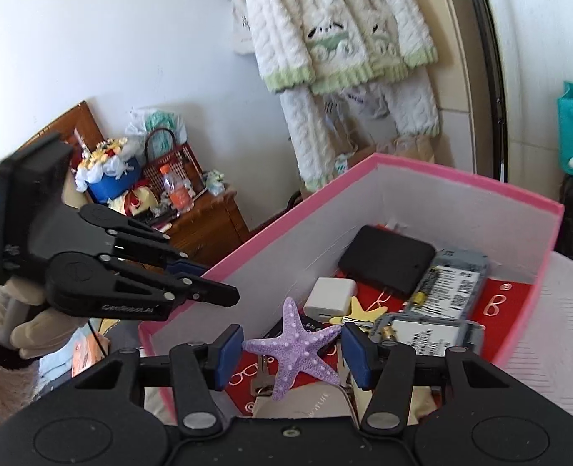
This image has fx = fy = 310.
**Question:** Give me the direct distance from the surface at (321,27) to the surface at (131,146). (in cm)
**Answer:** Estimated: 74.1 centimetres.

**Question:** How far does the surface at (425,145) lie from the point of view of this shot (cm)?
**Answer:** Depth: 100.2 centimetres.

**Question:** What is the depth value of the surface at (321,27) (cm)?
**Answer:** The surface at (321,27) sits about 68.9 centimetres away.

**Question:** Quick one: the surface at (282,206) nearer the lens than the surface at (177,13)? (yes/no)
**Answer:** No.

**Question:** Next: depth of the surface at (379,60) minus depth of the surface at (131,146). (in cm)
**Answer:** Something like -20.4 centimetres.

